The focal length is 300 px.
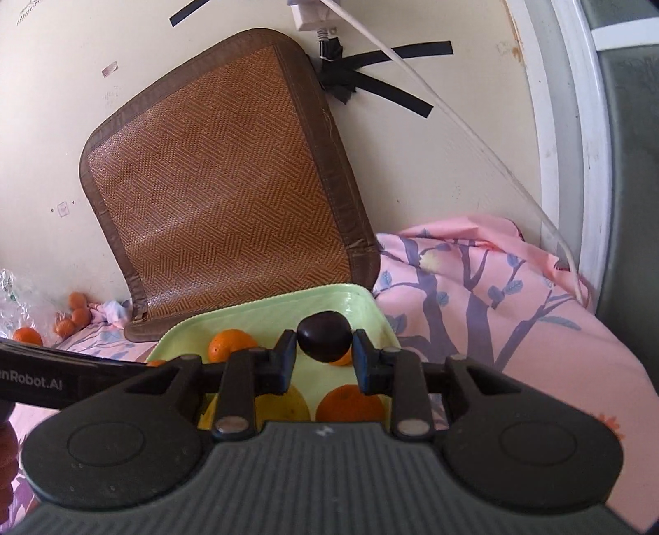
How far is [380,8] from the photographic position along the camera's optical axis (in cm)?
27.1

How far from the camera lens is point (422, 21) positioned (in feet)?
0.893

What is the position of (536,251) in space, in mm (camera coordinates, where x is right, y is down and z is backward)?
(249, -14, -294)

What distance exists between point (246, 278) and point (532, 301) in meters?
0.333

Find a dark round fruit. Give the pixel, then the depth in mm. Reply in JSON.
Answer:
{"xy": [324, 337], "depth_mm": 138}

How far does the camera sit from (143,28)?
28.6cm

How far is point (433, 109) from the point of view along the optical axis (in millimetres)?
319

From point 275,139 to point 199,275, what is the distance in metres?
0.211

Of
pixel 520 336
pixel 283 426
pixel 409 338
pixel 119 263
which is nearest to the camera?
pixel 283 426

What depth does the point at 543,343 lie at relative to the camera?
0.179 metres

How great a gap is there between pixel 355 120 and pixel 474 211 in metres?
0.189

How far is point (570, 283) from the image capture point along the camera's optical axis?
248 millimetres

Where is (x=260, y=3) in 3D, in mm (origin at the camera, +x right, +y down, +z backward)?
(-77, -323, -273)

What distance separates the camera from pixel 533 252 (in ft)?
0.959

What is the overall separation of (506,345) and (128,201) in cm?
48.5

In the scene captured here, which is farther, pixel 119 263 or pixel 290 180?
pixel 119 263

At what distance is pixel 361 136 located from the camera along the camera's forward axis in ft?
1.114

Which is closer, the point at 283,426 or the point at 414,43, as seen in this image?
the point at 283,426
